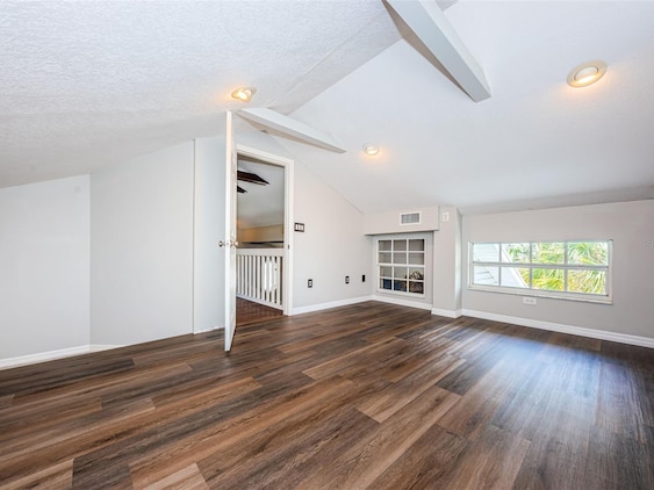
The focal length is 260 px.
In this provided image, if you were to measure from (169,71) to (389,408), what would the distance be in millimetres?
2288

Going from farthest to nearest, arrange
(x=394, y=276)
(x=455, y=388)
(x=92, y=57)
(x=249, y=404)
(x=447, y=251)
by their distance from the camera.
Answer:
(x=394, y=276), (x=447, y=251), (x=455, y=388), (x=249, y=404), (x=92, y=57)

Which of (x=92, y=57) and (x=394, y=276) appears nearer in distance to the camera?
(x=92, y=57)

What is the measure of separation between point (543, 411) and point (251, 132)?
3606 millimetres

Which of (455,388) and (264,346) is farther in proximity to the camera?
(264,346)

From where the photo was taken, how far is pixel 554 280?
322 cm

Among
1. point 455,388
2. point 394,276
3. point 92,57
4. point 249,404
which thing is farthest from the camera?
point 394,276

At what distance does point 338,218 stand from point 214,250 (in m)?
2.04

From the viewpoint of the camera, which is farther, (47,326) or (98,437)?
(47,326)

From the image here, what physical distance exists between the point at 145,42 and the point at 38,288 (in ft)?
8.87

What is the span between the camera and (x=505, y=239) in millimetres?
3492

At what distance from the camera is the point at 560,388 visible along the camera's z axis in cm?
183

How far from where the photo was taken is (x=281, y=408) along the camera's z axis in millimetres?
1473

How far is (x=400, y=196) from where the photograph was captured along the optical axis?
12.4 feet

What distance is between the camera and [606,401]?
168 cm

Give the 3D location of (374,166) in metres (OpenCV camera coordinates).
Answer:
(0.59, -1.00, 3.35)

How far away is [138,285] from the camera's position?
2628mm

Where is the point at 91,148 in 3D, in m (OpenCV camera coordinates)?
(-1.94, -0.79, 2.04)

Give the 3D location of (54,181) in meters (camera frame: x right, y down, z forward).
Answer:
(-2.74, -0.63, 2.48)

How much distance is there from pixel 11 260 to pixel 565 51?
4597mm

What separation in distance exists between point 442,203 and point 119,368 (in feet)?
12.7

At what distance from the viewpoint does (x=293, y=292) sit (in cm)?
361

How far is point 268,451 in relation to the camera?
116 centimetres
